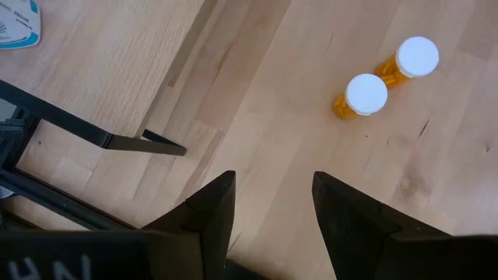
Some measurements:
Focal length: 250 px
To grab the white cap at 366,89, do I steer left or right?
right
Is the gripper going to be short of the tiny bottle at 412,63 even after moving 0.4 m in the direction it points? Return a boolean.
false
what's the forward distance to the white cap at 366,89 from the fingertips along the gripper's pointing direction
17.6 cm
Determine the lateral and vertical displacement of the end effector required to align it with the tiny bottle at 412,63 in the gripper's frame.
16.6 cm right and 4.4 cm up
